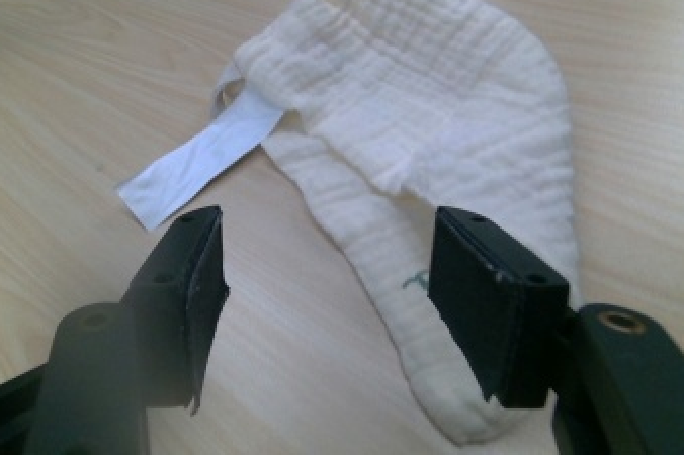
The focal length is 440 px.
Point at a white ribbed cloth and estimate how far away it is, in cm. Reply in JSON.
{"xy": [415, 79], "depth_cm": 23.4}
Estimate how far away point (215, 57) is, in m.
0.295
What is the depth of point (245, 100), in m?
0.238
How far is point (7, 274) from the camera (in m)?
0.207
